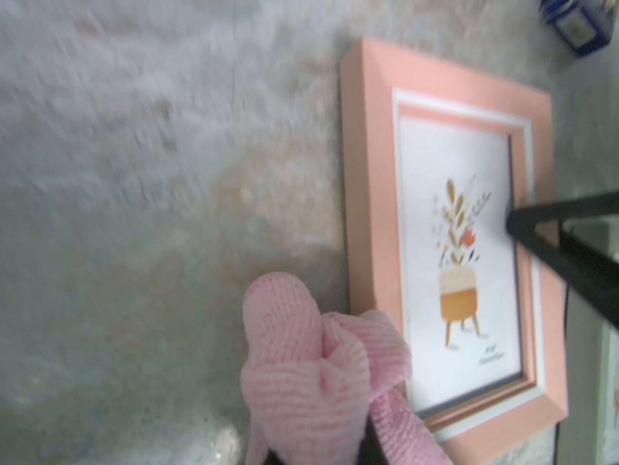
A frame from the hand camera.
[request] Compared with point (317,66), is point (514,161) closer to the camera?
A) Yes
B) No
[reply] B)
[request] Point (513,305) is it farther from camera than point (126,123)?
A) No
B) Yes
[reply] B)
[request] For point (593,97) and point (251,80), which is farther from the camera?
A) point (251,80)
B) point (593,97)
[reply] B)
